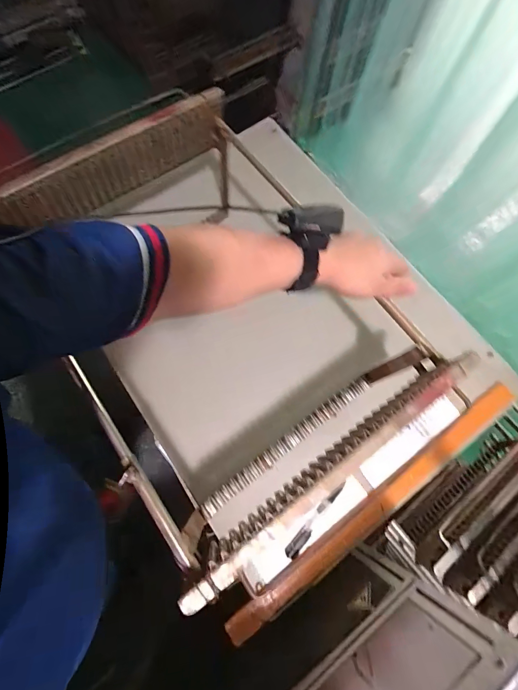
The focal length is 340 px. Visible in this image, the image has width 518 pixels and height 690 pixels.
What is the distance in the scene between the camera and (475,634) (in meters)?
0.33

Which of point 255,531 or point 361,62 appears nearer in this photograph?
point 255,531

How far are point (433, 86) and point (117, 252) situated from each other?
1391 mm

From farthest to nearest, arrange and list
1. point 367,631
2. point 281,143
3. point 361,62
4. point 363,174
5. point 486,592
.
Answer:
point 363,174 > point 361,62 > point 281,143 > point 486,592 > point 367,631

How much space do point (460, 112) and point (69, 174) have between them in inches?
51.59

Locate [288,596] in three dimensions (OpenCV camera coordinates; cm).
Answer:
(4.2, 37.0, 48.8)

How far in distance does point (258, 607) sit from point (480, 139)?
1547mm

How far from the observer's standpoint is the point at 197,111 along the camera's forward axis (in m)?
0.53

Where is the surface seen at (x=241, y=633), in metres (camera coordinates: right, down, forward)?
(-0.027, 0.416, 0.473)

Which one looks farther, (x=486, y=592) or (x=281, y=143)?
(x=281, y=143)

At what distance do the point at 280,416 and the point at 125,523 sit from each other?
81.1 centimetres

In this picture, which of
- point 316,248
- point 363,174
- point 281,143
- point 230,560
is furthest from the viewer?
point 363,174

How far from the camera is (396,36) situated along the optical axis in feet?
3.67

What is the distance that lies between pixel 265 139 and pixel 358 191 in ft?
3.57

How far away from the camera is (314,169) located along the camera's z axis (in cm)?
88.8

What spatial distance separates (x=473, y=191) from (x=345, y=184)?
70.1cm

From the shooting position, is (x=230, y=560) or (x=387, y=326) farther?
(x=387, y=326)

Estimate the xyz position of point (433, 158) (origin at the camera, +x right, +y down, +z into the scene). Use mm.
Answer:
(679, -733, 1380)

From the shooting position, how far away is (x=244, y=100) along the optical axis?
1618 millimetres

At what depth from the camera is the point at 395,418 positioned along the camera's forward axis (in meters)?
0.37

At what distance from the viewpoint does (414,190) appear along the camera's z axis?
61.04 inches

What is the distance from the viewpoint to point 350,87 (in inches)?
59.25

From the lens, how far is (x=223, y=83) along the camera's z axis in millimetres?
1451
